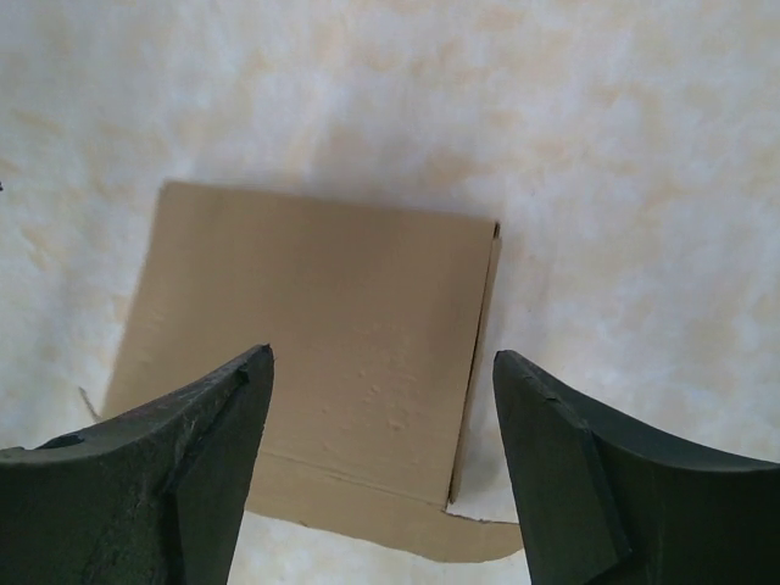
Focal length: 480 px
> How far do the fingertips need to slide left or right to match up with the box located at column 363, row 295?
Left 1.4 centimeters.
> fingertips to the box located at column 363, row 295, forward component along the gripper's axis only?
Approx. 12.9 centimeters.
